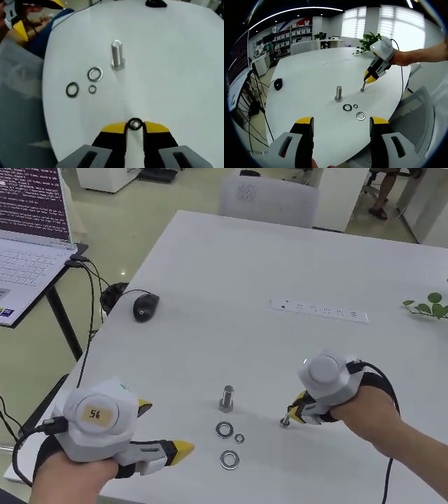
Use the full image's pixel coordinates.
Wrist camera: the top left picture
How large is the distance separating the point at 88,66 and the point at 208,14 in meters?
0.804

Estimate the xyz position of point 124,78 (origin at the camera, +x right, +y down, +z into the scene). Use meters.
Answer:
(0.025, -0.011, 0.213)

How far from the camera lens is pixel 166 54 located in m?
0.225

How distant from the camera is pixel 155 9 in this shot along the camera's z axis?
12.69 inches

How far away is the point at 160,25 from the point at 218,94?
0.286 meters

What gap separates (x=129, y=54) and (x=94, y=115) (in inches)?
6.24

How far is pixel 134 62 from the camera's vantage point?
22.5 cm

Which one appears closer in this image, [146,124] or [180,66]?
[146,124]

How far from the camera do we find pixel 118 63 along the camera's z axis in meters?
0.207

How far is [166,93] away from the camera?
0.615 feet

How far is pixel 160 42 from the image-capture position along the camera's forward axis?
24.2 centimetres

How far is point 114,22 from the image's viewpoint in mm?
295

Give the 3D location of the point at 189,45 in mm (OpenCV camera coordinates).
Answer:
(233, -118, 230)

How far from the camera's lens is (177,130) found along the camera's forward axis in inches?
6.12

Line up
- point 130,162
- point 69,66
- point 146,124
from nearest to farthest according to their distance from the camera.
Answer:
point 146,124 → point 130,162 → point 69,66

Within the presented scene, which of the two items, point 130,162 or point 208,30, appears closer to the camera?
point 130,162

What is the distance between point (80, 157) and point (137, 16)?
39.7cm

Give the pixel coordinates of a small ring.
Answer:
(135,124)
